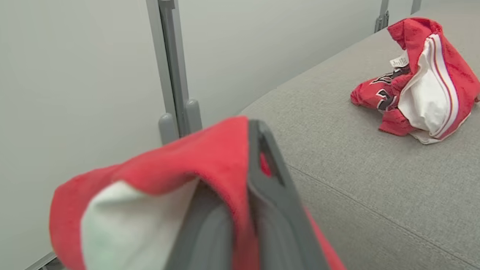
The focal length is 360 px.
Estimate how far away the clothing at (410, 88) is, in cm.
50.8
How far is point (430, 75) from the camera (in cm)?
48.5
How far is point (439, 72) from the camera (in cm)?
49.3
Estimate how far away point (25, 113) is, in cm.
58.1
